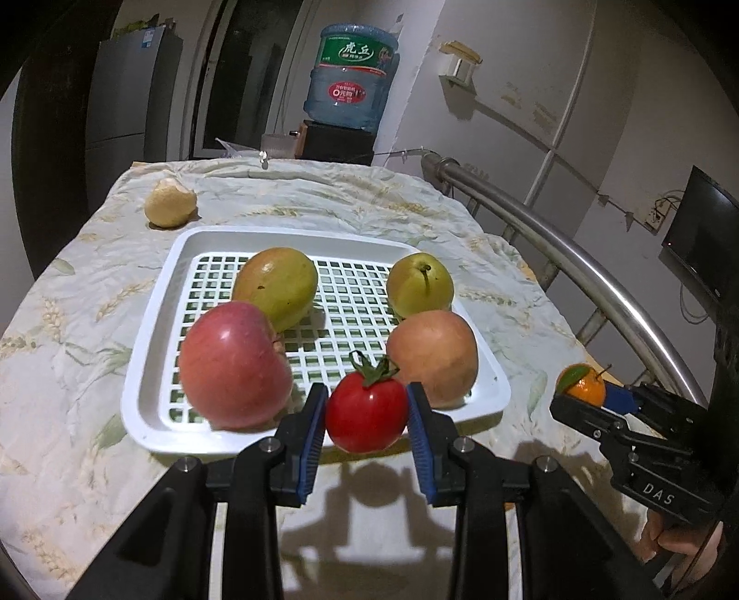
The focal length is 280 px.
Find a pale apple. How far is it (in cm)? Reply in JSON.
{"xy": [432, 357], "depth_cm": 18.5}
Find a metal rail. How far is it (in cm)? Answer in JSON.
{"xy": [577, 273], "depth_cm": 39.5}
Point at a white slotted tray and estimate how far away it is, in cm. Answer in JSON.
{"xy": [323, 240], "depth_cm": 33.5}
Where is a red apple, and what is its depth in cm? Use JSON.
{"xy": [233, 364], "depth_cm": 13.0}
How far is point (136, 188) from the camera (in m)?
0.380
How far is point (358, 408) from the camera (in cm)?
10.1
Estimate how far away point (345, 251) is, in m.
0.351
